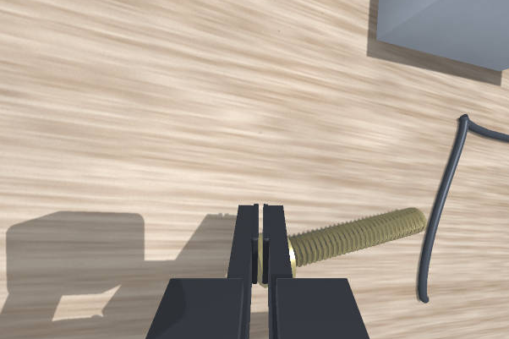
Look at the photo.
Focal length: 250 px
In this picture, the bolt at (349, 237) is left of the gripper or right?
For the bolt at (349, 237), it's right.

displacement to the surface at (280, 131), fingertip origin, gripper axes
1.0 centimeters right, 2.1 centimeters up and 5.3 centimeters forward, gripper frame.

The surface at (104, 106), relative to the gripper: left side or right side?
Left!

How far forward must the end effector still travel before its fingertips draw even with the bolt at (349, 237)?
Looks like 2.3 centimeters.

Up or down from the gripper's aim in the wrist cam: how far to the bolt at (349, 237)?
Move 2.7 centimeters down.

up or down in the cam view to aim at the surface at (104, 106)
The gripper should go up.

